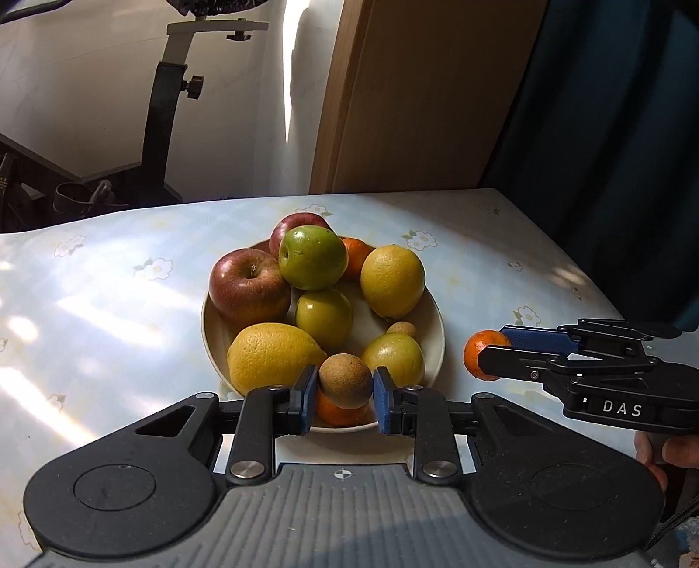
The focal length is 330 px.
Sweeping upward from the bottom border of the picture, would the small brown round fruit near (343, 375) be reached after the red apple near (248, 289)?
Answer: No
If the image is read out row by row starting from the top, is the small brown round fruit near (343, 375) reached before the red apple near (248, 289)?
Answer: No
